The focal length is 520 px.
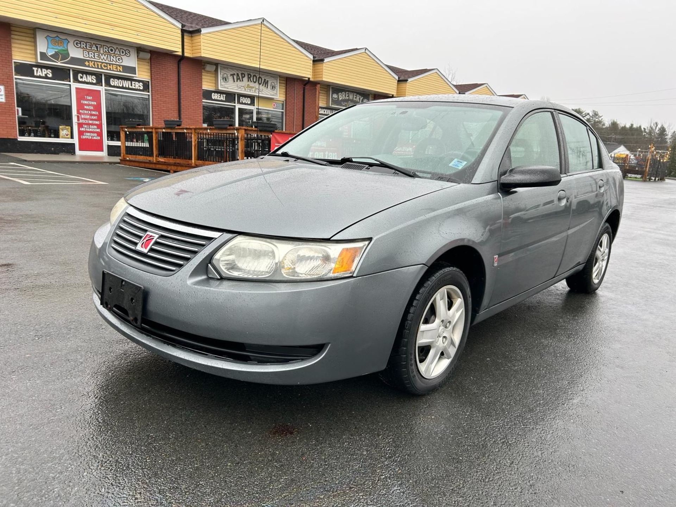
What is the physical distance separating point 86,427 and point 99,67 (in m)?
18.4

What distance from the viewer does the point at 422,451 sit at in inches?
88.3

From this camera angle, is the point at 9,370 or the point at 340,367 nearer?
the point at 340,367

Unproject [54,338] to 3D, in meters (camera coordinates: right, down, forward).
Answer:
(-1.71, 0.51, 3.13)

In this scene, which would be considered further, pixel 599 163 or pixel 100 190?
pixel 100 190

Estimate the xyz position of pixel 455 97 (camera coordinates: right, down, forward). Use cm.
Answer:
(84, -111, 368)

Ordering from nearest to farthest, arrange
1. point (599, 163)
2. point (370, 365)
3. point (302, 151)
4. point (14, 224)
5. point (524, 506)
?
point (524, 506) → point (370, 365) → point (302, 151) → point (599, 163) → point (14, 224)

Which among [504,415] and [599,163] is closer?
[504,415]

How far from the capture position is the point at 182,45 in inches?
765

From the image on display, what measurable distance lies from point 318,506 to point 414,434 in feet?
2.12

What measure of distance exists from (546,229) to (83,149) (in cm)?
1798

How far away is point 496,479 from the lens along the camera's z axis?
6.88 feet

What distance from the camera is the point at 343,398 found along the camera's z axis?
2637 millimetres

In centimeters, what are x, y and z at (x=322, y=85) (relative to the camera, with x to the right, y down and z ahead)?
(-76, -835, 2580)

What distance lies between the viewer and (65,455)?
6.75 ft

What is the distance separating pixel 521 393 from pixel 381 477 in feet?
3.81

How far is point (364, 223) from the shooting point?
2.25 meters

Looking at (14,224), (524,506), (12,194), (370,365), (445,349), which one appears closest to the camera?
(524,506)

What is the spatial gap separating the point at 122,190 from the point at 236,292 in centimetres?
941

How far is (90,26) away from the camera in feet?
54.9

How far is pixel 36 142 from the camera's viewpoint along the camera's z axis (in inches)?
664

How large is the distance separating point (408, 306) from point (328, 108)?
2518cm

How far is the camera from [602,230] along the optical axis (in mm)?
4582
